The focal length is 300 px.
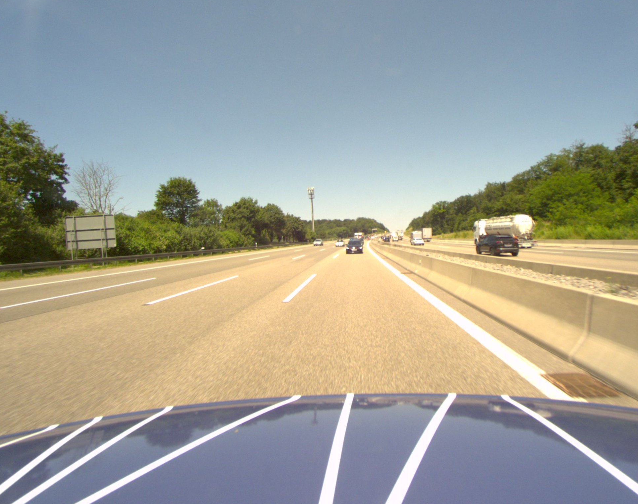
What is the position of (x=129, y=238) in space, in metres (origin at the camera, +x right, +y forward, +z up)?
(-18.52, 32.29, 1.37)

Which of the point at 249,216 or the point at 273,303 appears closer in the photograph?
the point at 273,303

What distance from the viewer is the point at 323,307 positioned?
299 inches

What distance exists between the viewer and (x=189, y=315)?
7472 mm

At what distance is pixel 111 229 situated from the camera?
78.2ft

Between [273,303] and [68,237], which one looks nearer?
[273,303]

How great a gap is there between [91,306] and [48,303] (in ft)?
6.15

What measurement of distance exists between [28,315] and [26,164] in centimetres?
2465

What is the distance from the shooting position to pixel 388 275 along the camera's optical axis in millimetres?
13234

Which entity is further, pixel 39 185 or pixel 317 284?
pixel 39 185

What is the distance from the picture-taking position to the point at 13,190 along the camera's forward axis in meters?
22.9

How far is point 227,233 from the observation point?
2177 inches

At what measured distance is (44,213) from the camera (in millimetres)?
30031

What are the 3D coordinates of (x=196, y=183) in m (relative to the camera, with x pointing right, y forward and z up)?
(-17.89, 47.07, 10.33)

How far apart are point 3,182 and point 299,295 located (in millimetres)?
29469

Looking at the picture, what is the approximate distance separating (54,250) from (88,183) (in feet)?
34.9

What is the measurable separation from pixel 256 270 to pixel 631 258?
22114 mm

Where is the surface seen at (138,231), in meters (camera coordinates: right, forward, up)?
(-18.87, 34.39, 2.20)

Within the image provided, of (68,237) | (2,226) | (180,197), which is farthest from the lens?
(180,197)

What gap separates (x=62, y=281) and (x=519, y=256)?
24607 mm

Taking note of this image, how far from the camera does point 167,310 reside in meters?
8.07

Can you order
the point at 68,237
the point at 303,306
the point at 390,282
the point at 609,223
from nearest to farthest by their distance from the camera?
the point at 303,306 → the point at 390,282 → the point at 68,237 → the point at 609,223

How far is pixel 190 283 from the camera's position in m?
13.0
